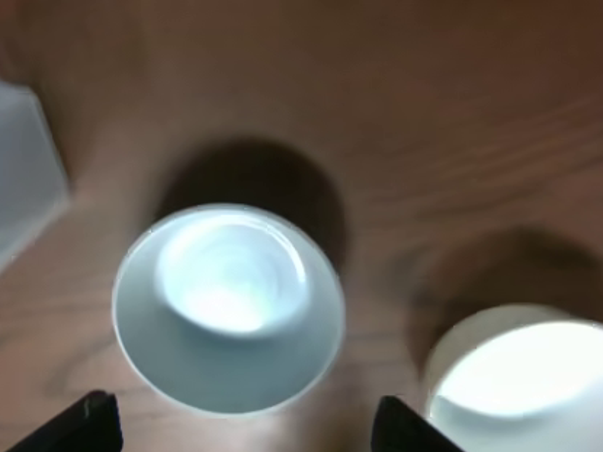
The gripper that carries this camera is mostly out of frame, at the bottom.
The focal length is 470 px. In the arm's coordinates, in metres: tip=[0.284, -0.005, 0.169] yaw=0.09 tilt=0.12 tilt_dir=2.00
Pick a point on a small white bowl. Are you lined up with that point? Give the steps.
Small white bowl: at (549, 391)
Going straight down, the gripper lands at: (254, 224)
Gap right in the picture ≈ 0.185 m
Gap up in the picture ≈ -0.103 m
Picture right, in the arm's axes = (cos(yaw), sin(yaw)) = (cos(0.09), sin(0.09)) = (0.996, 0.090)
Picture up, in the arm's axes = (-sin(yaw), cos(yaw)) = (-0.090, 0.996)
Move = gap right × picture right + gap up × picture up = 0.185 × (0.996, 0.090) + (-0.103) × (-0.090, 0.996) = (0.194, -0.086) m
Goal = tip + move = (0.284, -0.005) + (0.194, -0.086) = (0.478, -0.091) m
Length of the move = √(0.194² + (-0.086)²) = 0.212 m
Lined up (within 0.02 m)? 0.212 ≥ 0.02, so no
